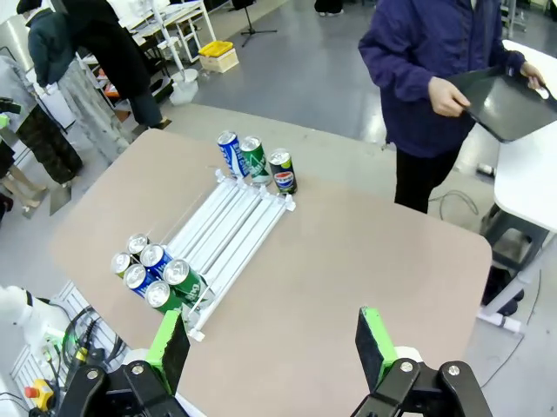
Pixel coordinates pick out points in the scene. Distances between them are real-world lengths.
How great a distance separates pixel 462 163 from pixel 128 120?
3.003m

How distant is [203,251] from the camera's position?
28.44 inches

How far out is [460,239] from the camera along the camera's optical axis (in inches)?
24.03

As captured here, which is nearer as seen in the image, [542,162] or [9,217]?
[542,162]

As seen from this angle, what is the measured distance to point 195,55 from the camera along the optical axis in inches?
132.99

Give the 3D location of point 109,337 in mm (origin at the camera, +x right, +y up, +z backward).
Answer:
(-507, -361, -802)

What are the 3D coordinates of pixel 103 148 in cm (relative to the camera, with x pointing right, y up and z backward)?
(-138.9, 53.2, -219.2)

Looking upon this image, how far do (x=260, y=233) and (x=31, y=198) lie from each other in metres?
3.084

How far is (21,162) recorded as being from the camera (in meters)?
3.184

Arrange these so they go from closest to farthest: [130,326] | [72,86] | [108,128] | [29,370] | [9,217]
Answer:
[130,326] → [29,370] → [72,86] → [108,128] → [9,217]

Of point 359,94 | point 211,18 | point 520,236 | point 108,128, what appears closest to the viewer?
point 520,236

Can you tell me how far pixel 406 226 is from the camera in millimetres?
658

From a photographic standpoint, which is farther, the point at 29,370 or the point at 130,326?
the point at 29,370

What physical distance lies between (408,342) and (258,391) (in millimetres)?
291

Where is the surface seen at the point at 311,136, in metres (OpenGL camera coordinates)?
(0.222, 0.561, -2.173)

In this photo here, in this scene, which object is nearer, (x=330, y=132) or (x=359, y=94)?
(x=330, y=132)

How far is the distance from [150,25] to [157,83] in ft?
2.119

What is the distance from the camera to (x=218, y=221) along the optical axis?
76.4 centimetres

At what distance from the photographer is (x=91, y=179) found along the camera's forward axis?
2506 millimetres

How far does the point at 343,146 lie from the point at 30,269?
2.686 m

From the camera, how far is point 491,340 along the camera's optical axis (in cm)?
121.1

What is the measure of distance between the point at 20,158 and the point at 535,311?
5.310 meters

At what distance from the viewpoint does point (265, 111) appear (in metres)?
2.463
